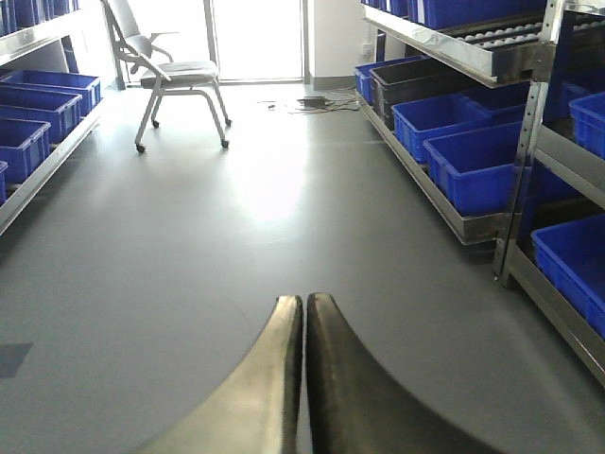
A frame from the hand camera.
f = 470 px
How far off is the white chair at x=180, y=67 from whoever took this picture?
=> 3.010 metres.
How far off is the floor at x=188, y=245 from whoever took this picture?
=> 1.920 metres.
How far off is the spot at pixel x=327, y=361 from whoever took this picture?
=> 0.085 metres.
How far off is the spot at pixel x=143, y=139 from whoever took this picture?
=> 3.088 metres.
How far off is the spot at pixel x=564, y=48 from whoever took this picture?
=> 1.238 metres.
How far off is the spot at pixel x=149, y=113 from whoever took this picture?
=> 2.946 metres.
